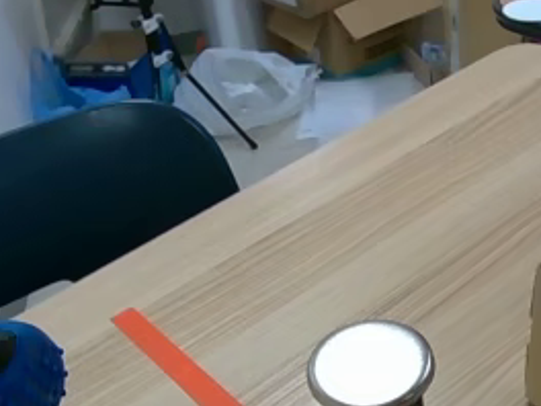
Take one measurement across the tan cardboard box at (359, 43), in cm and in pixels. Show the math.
Actual span ≈ 19.4 cm
Endpoints: (350, 2), (365, 66)
Apparent span = √((365 − 350)² + (66 − 2)²) = 66 px
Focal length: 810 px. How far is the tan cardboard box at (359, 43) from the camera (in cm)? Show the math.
Depth = focal length × actual span ÷ apparent span = 810 × 19.4 ÷ 66 = 238.1 cm
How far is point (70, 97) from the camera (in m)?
2.01
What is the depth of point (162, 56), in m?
2.02
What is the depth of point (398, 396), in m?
0.30
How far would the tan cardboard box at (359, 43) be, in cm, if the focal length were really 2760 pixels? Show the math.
Depth = focal length × actual span ÷ apparent span = 2760 × 19.4 ÷ 66 = 811.3 cm
